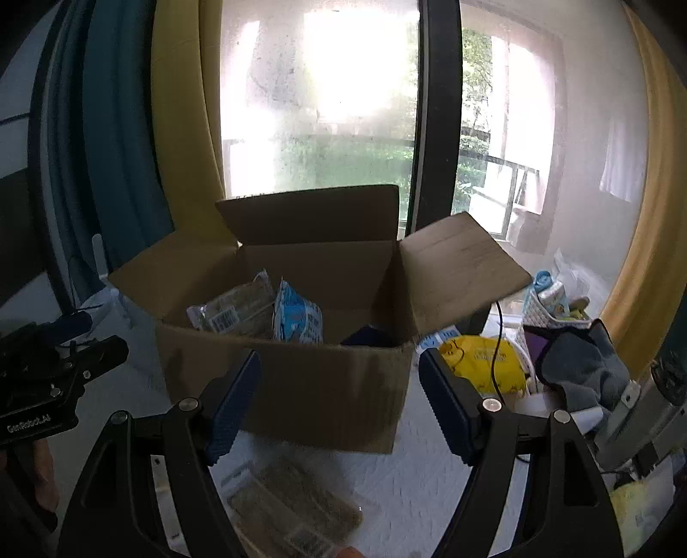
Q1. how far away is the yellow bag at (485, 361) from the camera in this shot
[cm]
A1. 29.3 centimetres.

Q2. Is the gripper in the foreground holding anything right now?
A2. No, its jaws are open and nothing is held between them.

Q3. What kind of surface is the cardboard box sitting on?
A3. A white tabletop

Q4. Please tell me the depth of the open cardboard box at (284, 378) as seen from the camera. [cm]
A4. 21.2 centimetres.

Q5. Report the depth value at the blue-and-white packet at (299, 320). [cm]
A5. 32.6 centimetres.

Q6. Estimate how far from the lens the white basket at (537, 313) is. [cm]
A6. 31.8 centimetres.

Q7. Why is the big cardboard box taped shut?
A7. It isn't taped shut; its flaps are open and there are packets inside.

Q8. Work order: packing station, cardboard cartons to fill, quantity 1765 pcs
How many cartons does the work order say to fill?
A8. 1765 pcs

